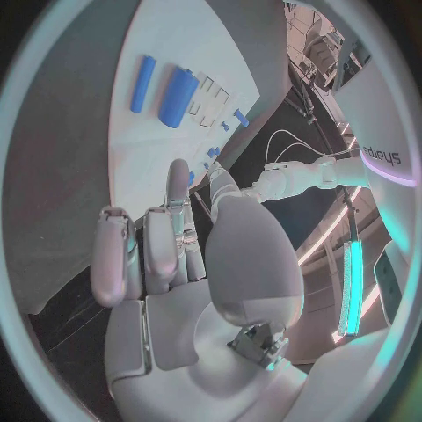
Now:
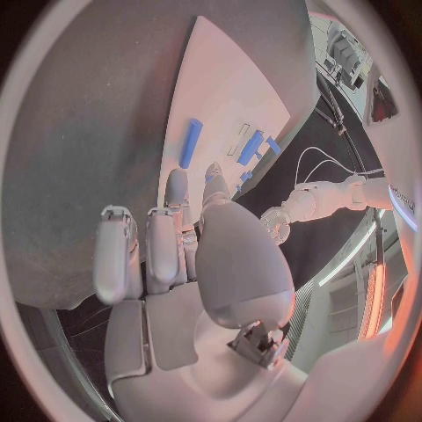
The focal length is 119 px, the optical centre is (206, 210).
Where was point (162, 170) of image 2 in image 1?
[112, 115]
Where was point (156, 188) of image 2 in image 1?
[106, 142]
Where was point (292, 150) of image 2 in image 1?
[262, 137]
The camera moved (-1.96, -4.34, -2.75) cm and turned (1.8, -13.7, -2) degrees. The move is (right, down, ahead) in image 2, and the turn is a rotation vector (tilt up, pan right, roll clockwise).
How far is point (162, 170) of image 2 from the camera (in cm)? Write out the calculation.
Same point in image 1: (112, 115)
Lens distortion: too large to triangulate
Depth by eye ≈ 14.3 cm
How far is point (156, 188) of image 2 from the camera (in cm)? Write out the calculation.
Same point in image 1: (106, 142)
Lens distortion: too large to triangulate
Depth by eye ≈ 16.7 cm
